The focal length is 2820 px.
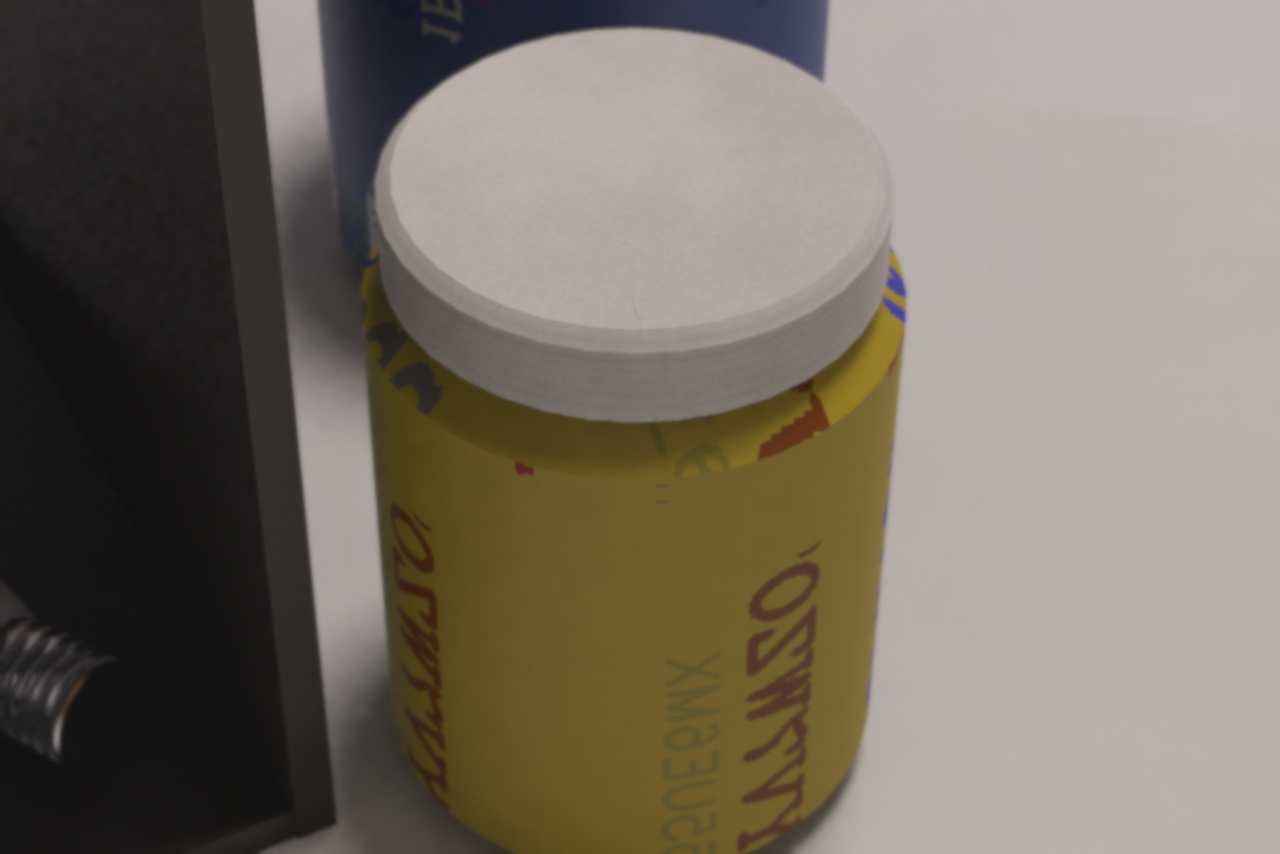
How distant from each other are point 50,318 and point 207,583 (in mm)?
69

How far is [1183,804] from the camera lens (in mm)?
415

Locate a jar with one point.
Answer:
[632,439]

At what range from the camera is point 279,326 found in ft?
1.132

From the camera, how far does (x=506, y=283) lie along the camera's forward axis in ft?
1.117

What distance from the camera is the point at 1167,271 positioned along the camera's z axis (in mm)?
505

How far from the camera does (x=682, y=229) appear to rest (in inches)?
13.71

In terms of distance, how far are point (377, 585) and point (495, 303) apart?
118 mm

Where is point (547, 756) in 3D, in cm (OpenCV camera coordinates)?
(-1.3, 4.5, 38.2)

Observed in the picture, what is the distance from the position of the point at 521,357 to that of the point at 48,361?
0.155 meters

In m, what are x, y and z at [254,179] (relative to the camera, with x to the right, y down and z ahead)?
(-0.045, -0.029, 0.329)

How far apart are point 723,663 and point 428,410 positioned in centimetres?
5.3

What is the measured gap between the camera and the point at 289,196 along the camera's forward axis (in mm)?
519

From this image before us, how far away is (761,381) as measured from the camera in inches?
13.48

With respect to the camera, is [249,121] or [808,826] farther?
[808,826]

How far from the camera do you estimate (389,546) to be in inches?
15.09

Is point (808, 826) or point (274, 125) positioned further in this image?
point (274, 125)
